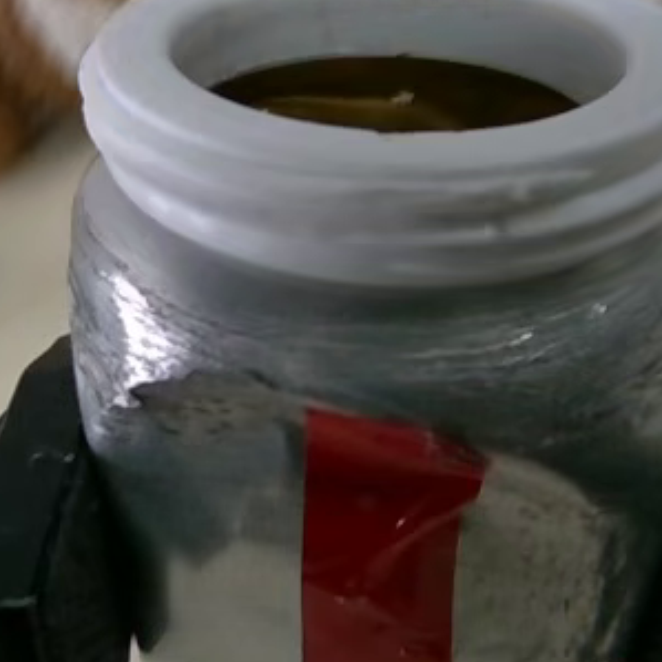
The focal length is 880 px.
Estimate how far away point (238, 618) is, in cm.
6.6
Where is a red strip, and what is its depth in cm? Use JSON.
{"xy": [388, 621], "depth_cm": 6.3}
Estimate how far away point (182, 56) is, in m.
0.067
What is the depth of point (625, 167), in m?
0.054
